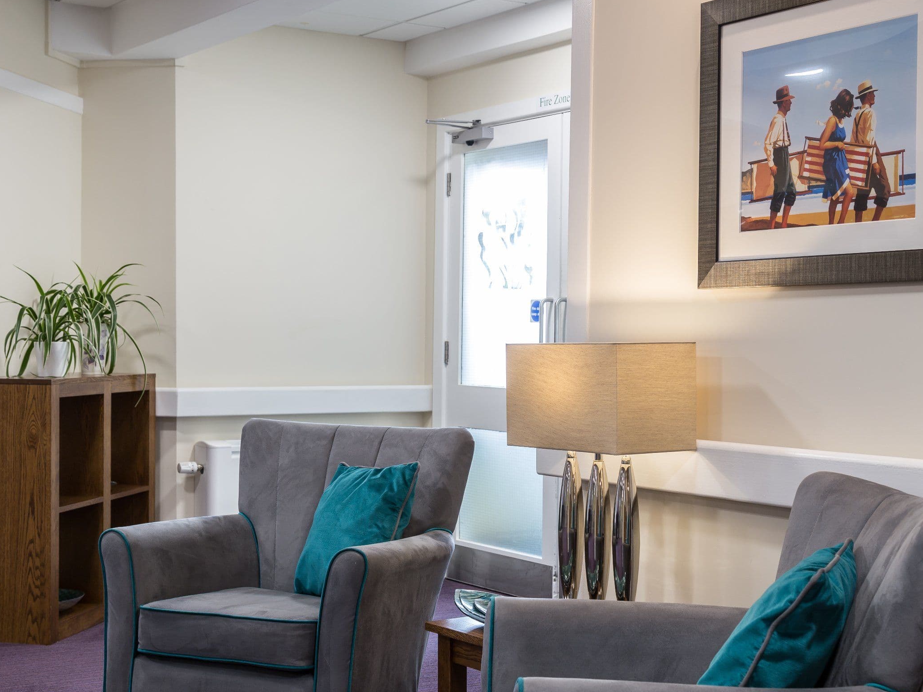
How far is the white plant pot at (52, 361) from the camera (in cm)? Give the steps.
Edges: (33, 353), (72, 353)
Actual size ~ 15.5 cm
Apparent size = 72 - 33 = 39 px
Focal length ~ 990 px
Depth = focal length * actual size / apparent size = 990 * 15.5 / 39 = 393.5 cm
